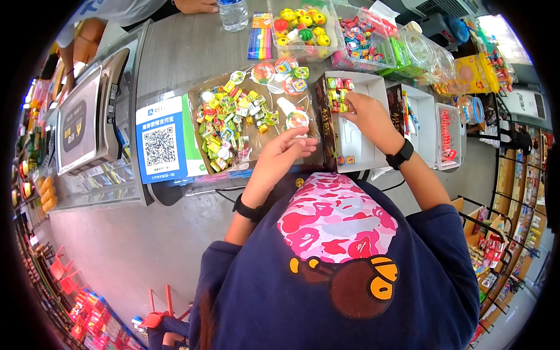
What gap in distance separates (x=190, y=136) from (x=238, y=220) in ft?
0.75

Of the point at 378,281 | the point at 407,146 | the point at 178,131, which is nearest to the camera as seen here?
the point at 378,281

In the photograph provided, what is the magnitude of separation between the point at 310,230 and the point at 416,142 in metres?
0.48

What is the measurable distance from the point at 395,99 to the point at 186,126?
0.51m

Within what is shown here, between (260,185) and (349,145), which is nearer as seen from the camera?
(260,185)

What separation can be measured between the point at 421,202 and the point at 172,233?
157.8 centimetres

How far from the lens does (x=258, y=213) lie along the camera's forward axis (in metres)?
0.31

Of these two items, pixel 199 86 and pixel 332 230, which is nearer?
pixel 332 230

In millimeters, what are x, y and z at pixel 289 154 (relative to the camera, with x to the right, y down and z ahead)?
(5, -54, 291)

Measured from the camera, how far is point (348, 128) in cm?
40.1

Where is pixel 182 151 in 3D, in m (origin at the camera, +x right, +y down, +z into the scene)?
(-0.242, -0.085, 0.363)

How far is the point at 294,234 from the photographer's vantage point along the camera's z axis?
0.21m

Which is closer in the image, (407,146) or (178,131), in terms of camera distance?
(407,146)

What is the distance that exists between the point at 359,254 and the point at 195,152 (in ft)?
1.25

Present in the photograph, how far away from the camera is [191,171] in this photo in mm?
380

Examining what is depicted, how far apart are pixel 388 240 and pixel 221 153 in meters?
0.33

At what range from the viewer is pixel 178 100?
33.1 centimetres

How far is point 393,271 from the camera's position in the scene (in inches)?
5.74

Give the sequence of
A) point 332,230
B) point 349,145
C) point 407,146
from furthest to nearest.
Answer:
point 349,145 → point 407,146 → point 332,230

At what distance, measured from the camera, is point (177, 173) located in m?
0.38

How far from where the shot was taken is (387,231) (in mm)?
186

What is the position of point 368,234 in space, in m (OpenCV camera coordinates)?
(0.097, 0.055, 0.190)

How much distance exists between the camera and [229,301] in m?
0.17
